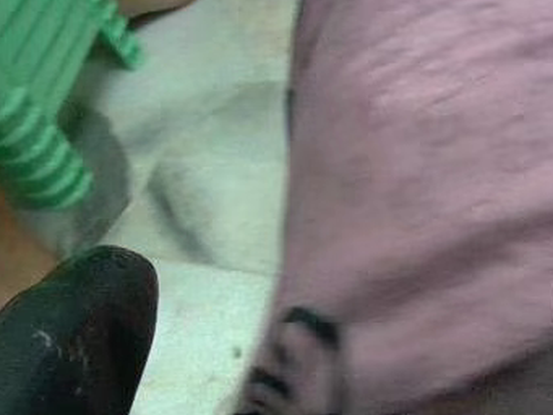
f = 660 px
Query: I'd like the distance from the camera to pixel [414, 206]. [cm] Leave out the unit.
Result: 17.5
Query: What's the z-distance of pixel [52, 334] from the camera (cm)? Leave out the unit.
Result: 6.9
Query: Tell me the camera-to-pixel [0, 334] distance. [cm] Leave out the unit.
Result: 6.9
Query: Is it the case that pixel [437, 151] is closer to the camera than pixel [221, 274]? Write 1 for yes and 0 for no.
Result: 1
